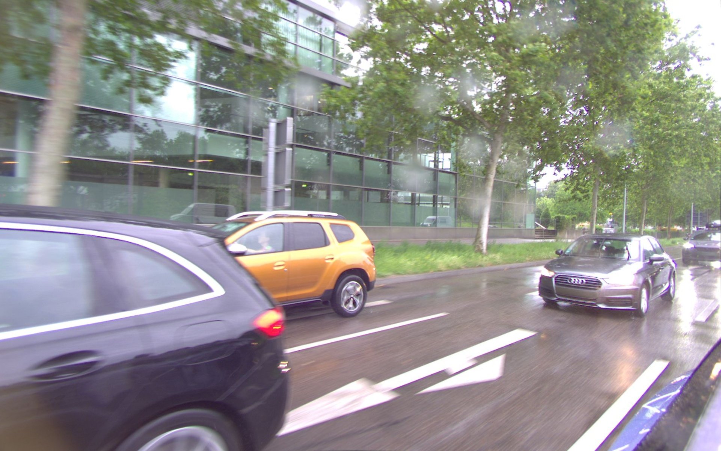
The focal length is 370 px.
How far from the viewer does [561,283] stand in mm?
6897

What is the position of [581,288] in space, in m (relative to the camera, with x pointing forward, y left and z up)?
(6.58, -3.99, -1.15)

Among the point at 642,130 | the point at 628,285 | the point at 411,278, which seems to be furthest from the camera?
the point at 642,130

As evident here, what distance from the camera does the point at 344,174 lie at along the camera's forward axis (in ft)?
102

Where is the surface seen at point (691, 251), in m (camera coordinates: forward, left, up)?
(17.12, -15.41, -1.35)

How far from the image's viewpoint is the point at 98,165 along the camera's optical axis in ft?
49.1

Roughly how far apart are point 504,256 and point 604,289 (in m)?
9.58

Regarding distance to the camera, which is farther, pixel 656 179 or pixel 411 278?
pixel 656 179

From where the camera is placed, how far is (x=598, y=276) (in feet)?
21.3

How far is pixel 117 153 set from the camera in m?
15.4

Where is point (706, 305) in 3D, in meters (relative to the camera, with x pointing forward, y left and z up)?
(7.36, -6.92, -1.60)

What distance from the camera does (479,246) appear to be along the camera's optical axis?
16756 mm

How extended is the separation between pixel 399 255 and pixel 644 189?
3810 cm

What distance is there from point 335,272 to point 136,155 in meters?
13.8

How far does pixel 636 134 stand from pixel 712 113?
3760mm

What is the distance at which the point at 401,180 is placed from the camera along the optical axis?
116 ft

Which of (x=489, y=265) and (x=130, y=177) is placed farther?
(x=130, y=177)

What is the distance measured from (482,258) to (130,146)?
14.8 meters

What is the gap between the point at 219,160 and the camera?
28215 millimetres

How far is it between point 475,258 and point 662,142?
19.6 metres

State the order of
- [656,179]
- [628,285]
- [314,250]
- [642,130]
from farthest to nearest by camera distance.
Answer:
[656,179]
[642,130]
[628,285]
[314,250]

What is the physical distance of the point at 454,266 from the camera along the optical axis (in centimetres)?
1227

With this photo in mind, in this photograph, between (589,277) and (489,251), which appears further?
(489,251)
